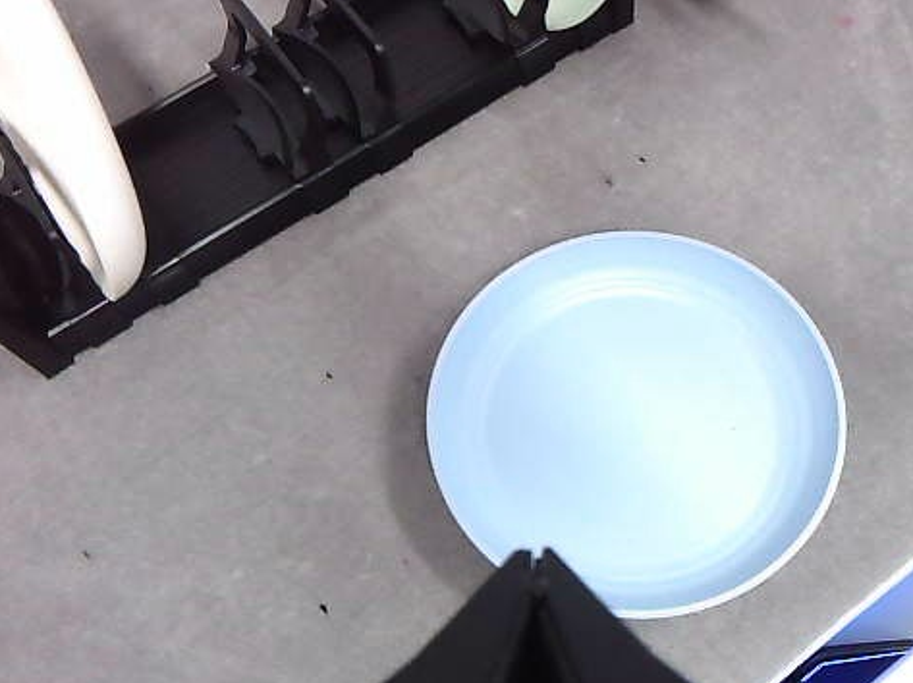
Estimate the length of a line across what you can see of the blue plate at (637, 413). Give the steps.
Physical size ≈ 20.2 cm
Opposite edges: (446, 338), (829, 498)
Size in pixels = √((829 − 446)² + (498 − 338)²) = 415 px
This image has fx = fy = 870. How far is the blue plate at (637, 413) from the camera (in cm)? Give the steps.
Distance from the camera = focal length × physical size ÷ size in pixels = 870 × 20.2 ÷ 415 = 42.3 cm
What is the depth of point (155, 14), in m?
0.575
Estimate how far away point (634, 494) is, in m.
0.424
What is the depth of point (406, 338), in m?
0.470
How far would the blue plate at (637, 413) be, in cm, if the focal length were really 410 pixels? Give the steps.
Distance from the camera = focal length × physical size ÷ size in pixels = 410 × 20.2 ÷ 415 = 20.0 cm
